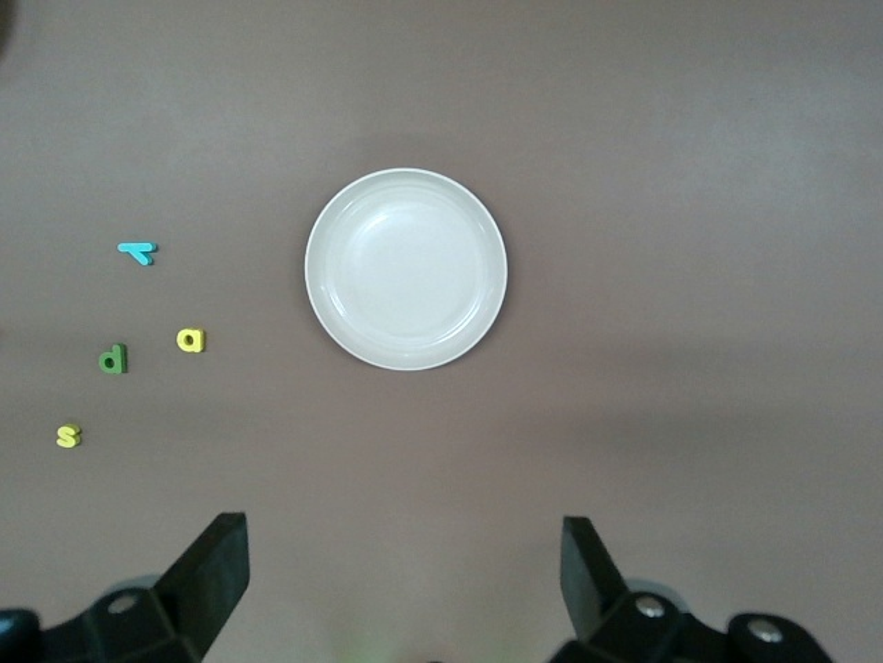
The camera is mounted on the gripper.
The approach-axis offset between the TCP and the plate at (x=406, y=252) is 391 mm.
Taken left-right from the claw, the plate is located 25 mm to the left.
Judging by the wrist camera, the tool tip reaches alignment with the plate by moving up.
